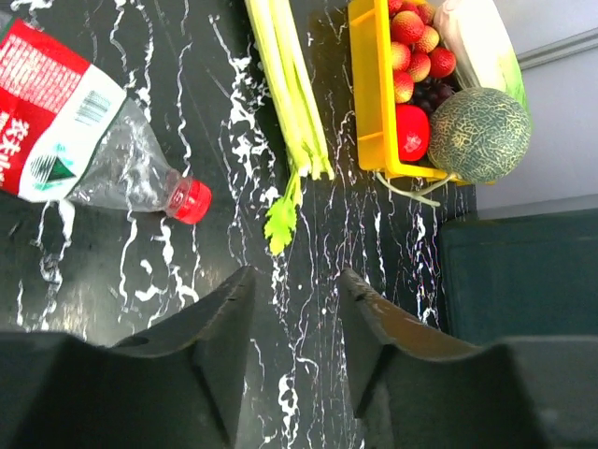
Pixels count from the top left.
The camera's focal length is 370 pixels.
If a conveyor moved the cap @ <193, 208> sideways until it reached the gripper, would it carry the cap @ <193, 208> right or left in the camera image?
Answer: right
If a robot used the cap @ <193, 208>'s position as its estimate of where the bottle @ <79, 144> is, which way would that estimate be off in the image, left or right?
Answer: right
